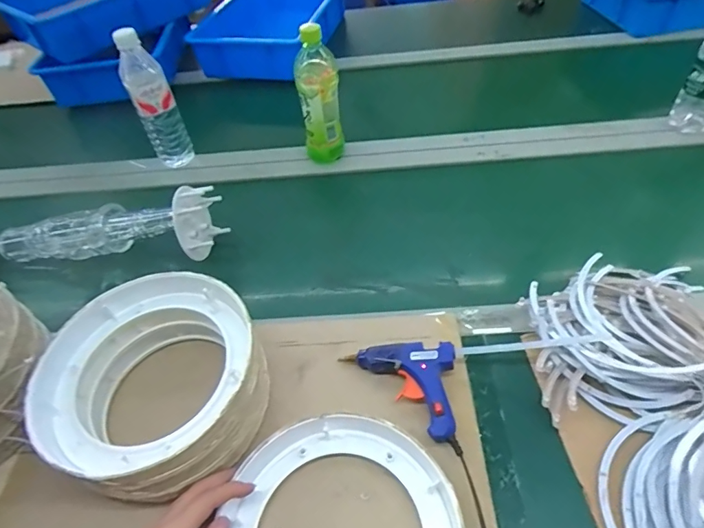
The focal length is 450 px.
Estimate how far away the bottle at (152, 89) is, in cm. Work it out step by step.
Edge pixels: (119, 28), (185, 165)
Physical size ≈ 25.6 cm
Apparent size = √((185 − 119)² + (165 − 28)²) = 152 px
Distance = focal length × physical size ÷ apparent size = 450 × 25.6 ÷ 152 = 75.8 cm
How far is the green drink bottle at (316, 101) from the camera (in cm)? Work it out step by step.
Edge pixels: (307, 22), (330, 162)
Physical size ≈ 22.7 cm
Apparent size = √((330 − 307)² + (162 − 22)²) = 142 px
Distance = focal length × physical size ÷ apparent size = 450 × 22.7 ÷ 142 = 71.9 cm
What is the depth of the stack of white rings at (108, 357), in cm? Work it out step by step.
Edge pixels: (26, 389), (269, 389)
Physical size ≈ 26.1 cm
Apparent size = 269 − 26 = 243 px
Distance = focal length × physical size ÷ apparent size = 450 × 26.1 ÷ 243 = 48.3 cm
